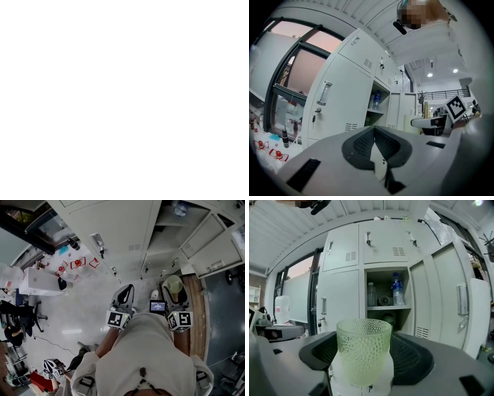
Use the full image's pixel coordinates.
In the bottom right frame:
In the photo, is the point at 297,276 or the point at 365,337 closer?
the point at 365,337

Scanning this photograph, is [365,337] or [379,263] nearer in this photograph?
[365,337]

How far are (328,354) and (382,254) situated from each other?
456 mm

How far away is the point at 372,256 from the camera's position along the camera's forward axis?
375 mm

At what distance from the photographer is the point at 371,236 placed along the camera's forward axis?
389 mm

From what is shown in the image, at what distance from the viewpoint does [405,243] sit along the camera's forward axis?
1.212 feet

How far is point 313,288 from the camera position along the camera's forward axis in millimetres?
1155

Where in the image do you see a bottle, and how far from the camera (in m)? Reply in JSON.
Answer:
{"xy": [398, 290], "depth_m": 0.470}

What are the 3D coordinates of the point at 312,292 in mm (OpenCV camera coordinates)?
(-1169, -105, 1140)

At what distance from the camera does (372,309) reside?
405 millimetres

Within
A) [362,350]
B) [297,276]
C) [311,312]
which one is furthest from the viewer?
[297,276]

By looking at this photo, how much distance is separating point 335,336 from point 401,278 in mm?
515

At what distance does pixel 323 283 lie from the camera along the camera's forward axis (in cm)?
38.3

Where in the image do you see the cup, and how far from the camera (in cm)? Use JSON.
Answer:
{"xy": [363, 352], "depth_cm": 6.4}

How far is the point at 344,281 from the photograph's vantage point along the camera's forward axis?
1.225 ft

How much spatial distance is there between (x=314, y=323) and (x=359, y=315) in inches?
54.78

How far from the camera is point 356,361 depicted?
0.065m

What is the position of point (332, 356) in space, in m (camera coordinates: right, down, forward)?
(-0.045, 0.072, 0.064)

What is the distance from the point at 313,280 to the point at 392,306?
5.110ft
